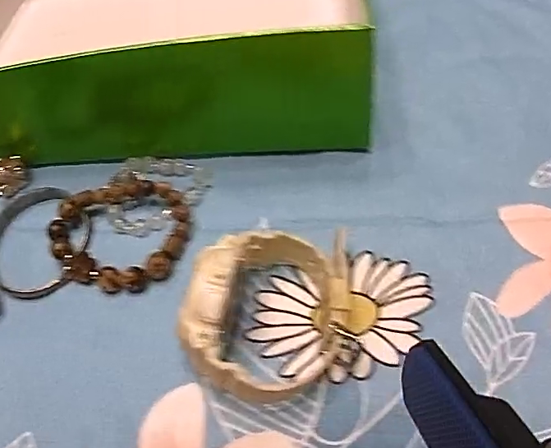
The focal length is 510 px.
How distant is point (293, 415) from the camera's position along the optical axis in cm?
18.3

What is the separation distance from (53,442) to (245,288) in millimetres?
105

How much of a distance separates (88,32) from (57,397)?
0.842 feet

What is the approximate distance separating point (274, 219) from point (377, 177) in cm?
5.3

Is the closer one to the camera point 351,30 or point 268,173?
point 351,30

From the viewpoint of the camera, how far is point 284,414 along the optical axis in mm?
183

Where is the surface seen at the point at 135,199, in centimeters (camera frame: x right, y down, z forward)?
(-6.8, -1.2, 23.9)

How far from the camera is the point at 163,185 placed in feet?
0.757

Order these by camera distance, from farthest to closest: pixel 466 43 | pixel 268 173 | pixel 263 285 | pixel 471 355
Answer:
pixel 466 43 → pixel 268 173 → pixel 263 285 → pixel 471 355

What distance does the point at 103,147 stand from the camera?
0.248 metres

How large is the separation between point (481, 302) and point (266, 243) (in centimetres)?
9.4

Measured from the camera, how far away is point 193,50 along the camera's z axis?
0.635 feet

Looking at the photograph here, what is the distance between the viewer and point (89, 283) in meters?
0.221

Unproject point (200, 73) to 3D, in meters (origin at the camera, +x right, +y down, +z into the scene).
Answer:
(-0.031, -0.063, 0.205)

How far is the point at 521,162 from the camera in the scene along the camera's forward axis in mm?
233

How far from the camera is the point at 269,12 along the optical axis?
0.312 meters

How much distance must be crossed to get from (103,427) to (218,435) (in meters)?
0.048

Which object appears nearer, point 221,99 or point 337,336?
point 337,336

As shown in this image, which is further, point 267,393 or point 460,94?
point 460,94

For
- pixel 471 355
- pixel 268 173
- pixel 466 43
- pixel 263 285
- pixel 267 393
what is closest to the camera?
pixel 267 393

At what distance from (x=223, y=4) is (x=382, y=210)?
192 millimetres

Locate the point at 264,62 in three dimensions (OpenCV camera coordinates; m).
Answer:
(-0.004, -0.065, 0.199)

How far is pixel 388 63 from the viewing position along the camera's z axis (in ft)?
0.912
